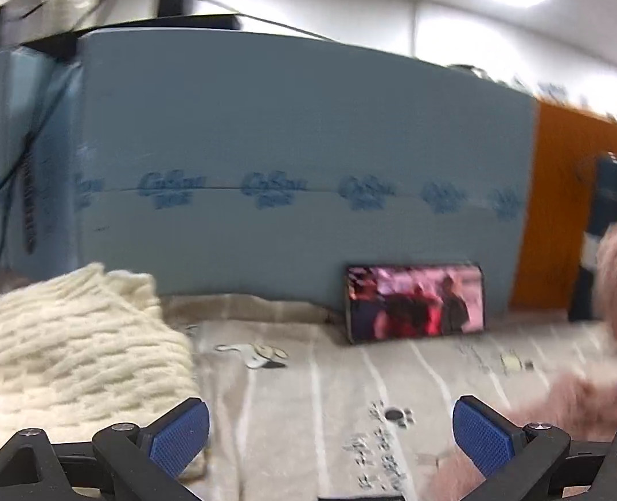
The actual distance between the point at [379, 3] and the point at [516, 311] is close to 154.1in.
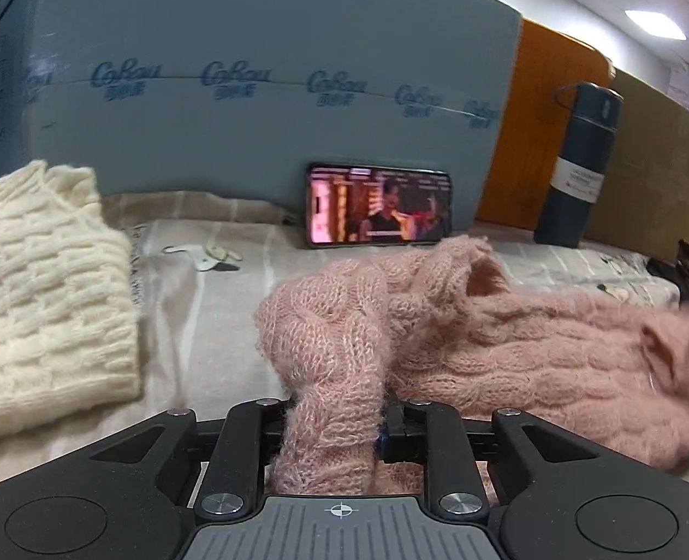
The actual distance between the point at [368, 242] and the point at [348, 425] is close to 11.0in.
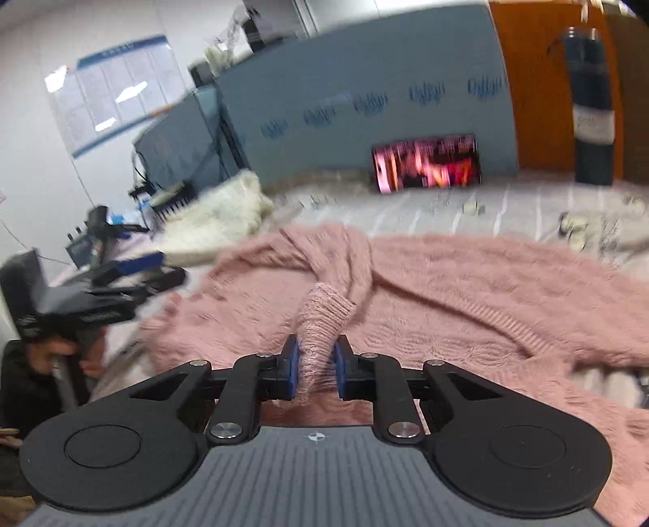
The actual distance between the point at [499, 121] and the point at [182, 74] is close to 107.0in.
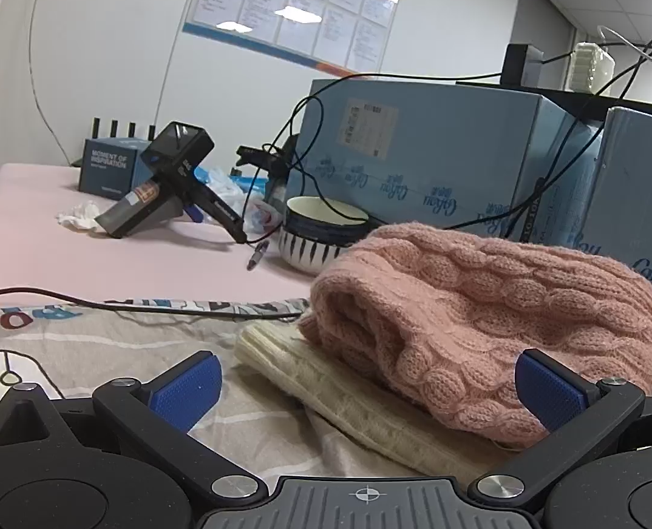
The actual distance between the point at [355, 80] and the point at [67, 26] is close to 60.3in.
